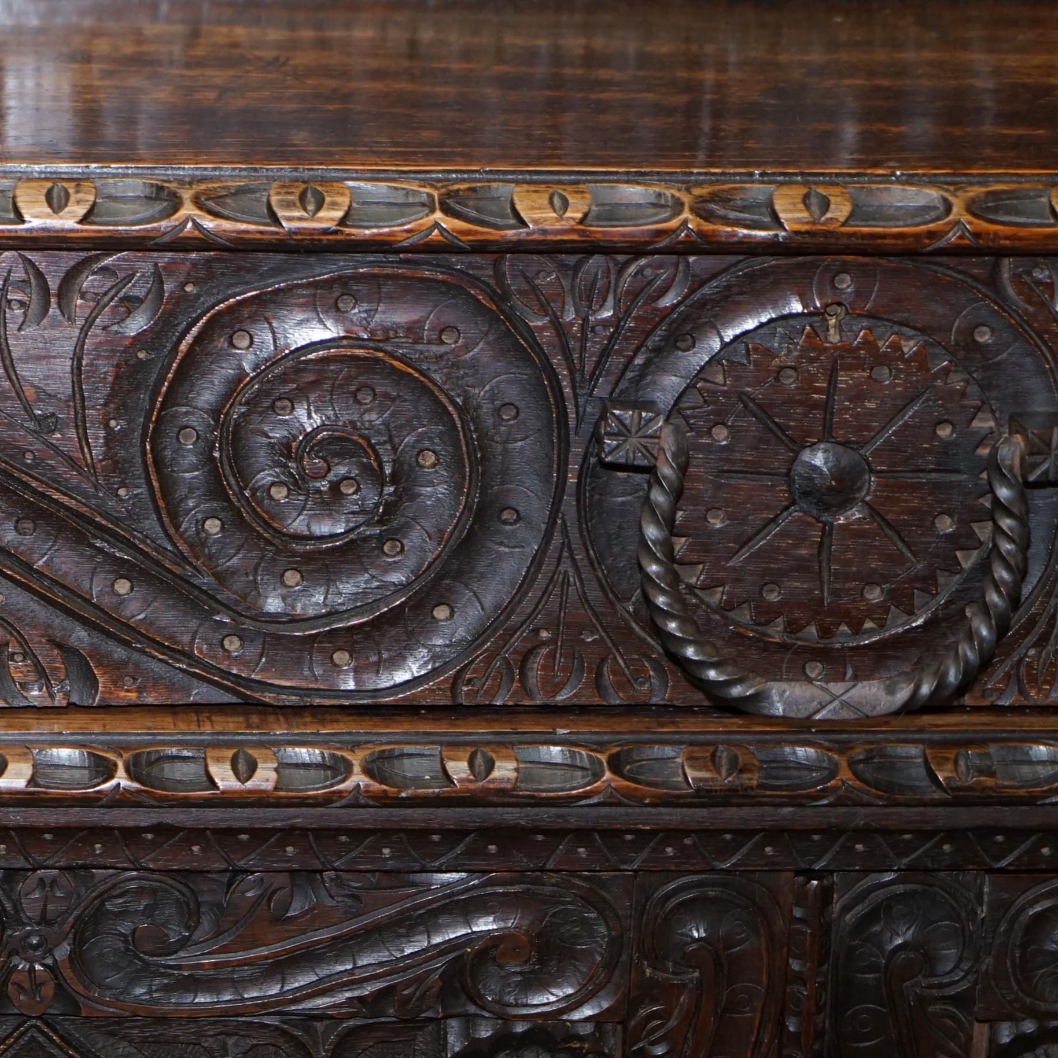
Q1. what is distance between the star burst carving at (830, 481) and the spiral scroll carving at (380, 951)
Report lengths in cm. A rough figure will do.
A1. about 26cm

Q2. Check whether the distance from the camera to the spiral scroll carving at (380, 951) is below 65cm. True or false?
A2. false

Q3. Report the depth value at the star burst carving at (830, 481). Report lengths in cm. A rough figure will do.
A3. about 113cm

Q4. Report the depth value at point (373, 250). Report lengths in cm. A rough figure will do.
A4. about 110cm

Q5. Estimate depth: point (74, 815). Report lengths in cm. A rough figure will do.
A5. about 115cm

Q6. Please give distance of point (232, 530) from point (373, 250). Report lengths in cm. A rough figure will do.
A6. about 13cm

